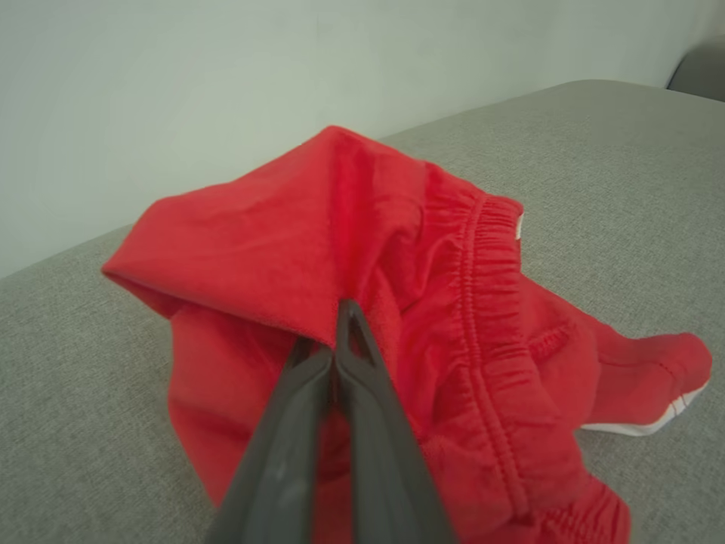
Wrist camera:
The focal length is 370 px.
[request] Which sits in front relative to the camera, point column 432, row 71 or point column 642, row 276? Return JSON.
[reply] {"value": "point column 642, row 276"}
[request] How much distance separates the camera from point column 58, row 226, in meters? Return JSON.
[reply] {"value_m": 0.30}
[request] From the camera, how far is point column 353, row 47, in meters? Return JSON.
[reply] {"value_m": 0.38}
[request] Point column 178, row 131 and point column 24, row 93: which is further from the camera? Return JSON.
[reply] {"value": "point column 178, row 131"}
